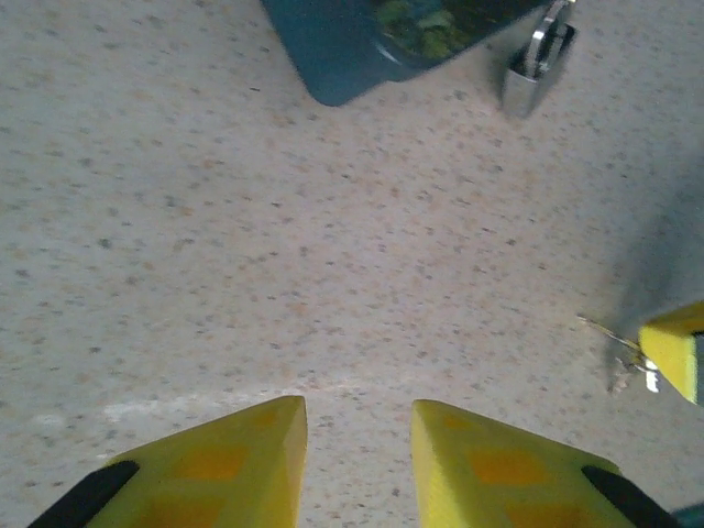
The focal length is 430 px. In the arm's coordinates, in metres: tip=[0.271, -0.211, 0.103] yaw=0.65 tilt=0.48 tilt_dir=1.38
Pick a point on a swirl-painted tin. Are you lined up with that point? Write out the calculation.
Swirl-painted tin: pixel (363, 45)
Spot straight below the gripper: (279, 312)
Gap right in the picture ≈ 0.010 m
Gap up in the picture ≈ 0.084 m
Picture right, in the arm's axes = (cos(yaw), sin(yaw)) = (cos(0.65), sin(0.65)) = (0.796, 0.605)
Picture up, in the arm's axes = (-sin(yaw), cos(yaw)) = (-0.605, 0.796)
Move = gap right × picture right + gap up × picture up = 0.010 × (0.796, 0.605) + 0.084 × (-0.605, 0.796) = (-0.043, 0.073) m
Target = tip + move = (0.271, -0.211) + (-0.043, 0.073) = (0.228, -0.138) m
Distance to move = √((-0.043)² + 0.073²) = 0.085 m
Lined up (within 0.02 m)? 0.085 ≥ 0.02, so no
